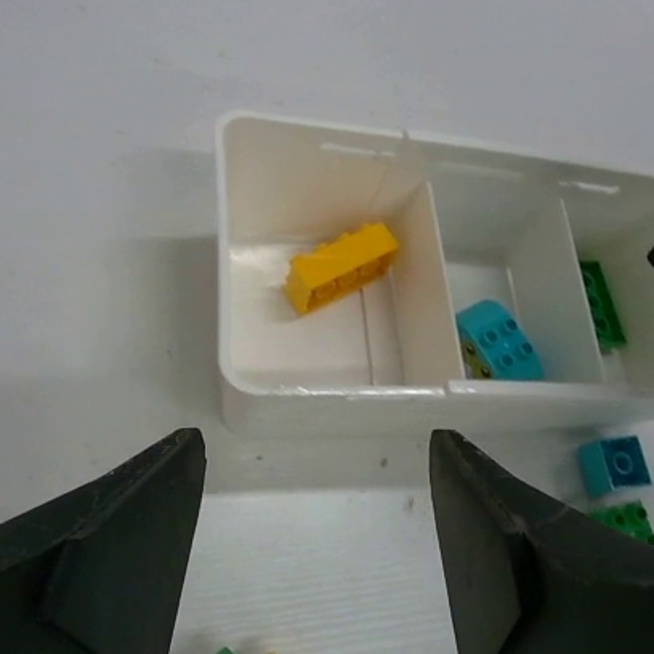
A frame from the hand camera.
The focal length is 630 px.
Scanning the picture right to left like Arabic text, which would you reach first, the yellow lego at [326, 273] or the green lego at [611, 337]? -> The green lego.
Using column numbers that increase to the right, is the column of the cyan lego at [614, 460] the bigger number compared with the yellow lego at [326, 273]? -> Yes.
